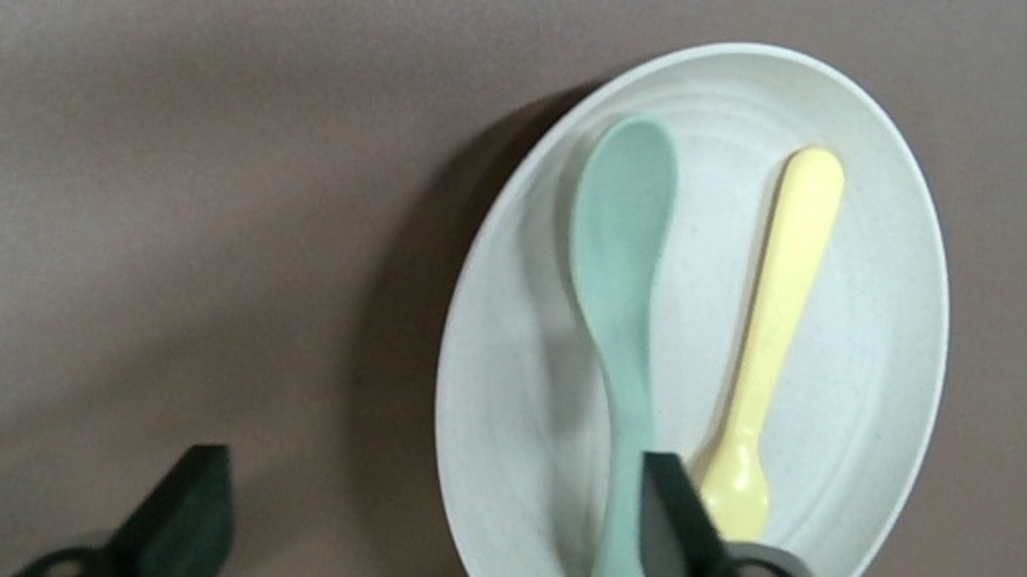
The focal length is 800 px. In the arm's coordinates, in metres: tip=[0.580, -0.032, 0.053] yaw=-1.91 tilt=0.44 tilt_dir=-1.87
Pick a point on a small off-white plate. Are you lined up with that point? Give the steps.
Small off-white plate: at (522, 400)
Going straight down, the gripper lands at: (354, 419)
Error right in the picture ≈ 0.050 m
Error up in the picture ≈ -0.001 m
Picture right, in the arm's axes = (cos(yaw), sin(yaw)) = (cos(-1.91), sin(-1.91)) = (-0.333, -0.943)
Picture up, in the arm's axes = (-sin(yaw), cos(yaw)) = (0.943, -0.333)
Move = error right × picture right + error up × picture up = 0.050 × (-0.333, -0.943) + (-0.001) × (0.943, -0.333) = (-0.018, -0.047) m
Goal = tip + move = (0.580, -0.032) + (-0.018, -0.047) = (0.562, -0.079) m
Length of the move = √((-0.018)² + (-0.047)²) = 0.050 m
Lined up (within 0.02 m)? 0.050 ≥ 0.02, so no
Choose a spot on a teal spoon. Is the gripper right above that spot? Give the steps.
Teal spoon: at (622, 207)
Going straight down, the gripper lands at: (354, 419)
Error right in the picture ≈ 0.073 m
Error up in the picture ≈ 0.057 m
Picture right, in the arm's axes = (cos(yaw), sin(yaw)) = (cos(-1.91), sin(-1.91)) = (-0.333, -0.943)
Picture up, in the arm's axes = (-sin(yaw), cos(yaw)) = (0.943, -0.333)
Move = error right × picture right + error up × picture up = 0.073 × (-0.333, -0.943) + 0.057 × (0.943, -0.333) = (0.029, -0.088) m
Goal = tip + move = (0.580, -0.032) + (0.029, -0.088) = (0.609, -0.120) m
Length of the move = √(0.029² + (-0.088)²) = 0.093 m
Lined up (within 0.02 m)? 0.093 ≥ 0.02, so no
